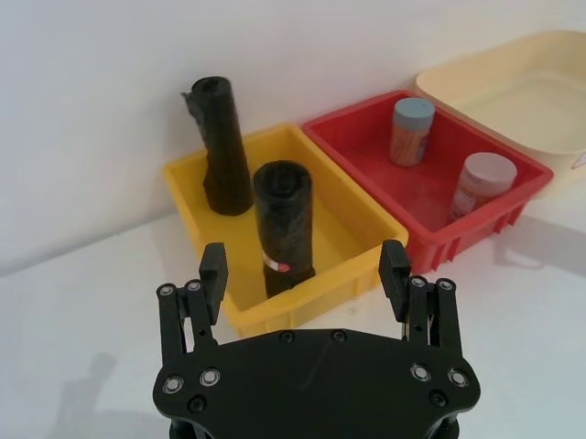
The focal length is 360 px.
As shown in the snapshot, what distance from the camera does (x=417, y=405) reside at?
0.099 metres

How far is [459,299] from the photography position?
37.1 cm

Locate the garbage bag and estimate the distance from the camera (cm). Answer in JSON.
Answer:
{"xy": [285, 230], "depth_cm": 25.3}

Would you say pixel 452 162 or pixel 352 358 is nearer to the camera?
pixel 352 358

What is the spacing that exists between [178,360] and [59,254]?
1.297ft

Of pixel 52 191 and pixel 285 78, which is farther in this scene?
pixel 285 78

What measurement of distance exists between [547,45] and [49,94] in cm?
79.3

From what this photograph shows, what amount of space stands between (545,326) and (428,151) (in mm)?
269

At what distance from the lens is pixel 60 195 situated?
379 millimetres

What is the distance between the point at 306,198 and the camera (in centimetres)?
24.6

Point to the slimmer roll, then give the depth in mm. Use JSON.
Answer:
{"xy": [222, 151], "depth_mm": 409}

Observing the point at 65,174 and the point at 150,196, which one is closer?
the point at 65,174

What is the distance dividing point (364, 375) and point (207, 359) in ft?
0.159

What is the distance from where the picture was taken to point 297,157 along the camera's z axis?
0.486 metres

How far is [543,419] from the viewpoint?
291mm

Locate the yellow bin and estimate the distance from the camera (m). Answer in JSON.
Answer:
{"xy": [343, 220], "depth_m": 0.430}

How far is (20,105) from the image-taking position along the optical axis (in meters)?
0.305

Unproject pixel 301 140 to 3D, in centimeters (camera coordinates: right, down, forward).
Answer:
(1.2, -10.3, 46.2)

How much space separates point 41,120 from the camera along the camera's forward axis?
0.321 m

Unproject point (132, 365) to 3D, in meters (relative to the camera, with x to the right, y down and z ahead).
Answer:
(-0.149, 0.135, 0.333)
